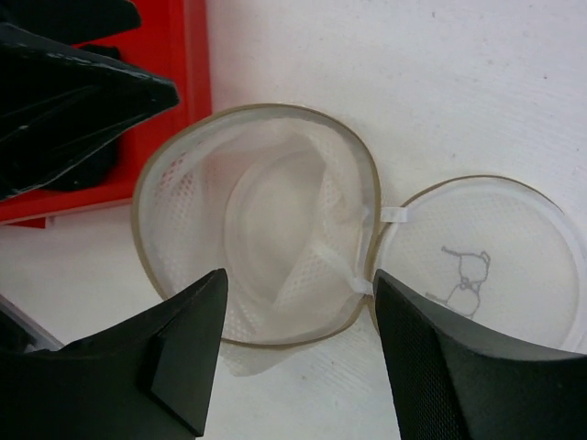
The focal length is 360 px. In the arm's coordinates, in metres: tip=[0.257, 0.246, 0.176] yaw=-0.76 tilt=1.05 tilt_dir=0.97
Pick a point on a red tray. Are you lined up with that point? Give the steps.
Red tray: at (180, 45)
Spot straight below the gripper: (338, 273)
Offset right in the image ≈ -0.119 m
Offset up in the image ≈ 0.179 m
Image right, in the arm's axes = (cos(yaw), sin(yaw)) = (cos(-0.76), sin(-0.76)) = (0.725, -0.689)
Image up, in the arm's axes = (-sin(yaw), cos(yaw)) = (0.689, 0.725)
Move = offset right × image right + offset up × image up = -0.119 × (0.725, -0.689) + 0.179 × (0.689, 0.725) = (0.037, 0.212) m
New position = tip + move = (0.257, 0.246) + (0.037, 0.212) = (0.294, 0.458) m
Distance to move = √(0.037² + 0.212²) = 0.215 m
Lined up (within 0.02 m)? 0.215 ≥ 0.02, so no
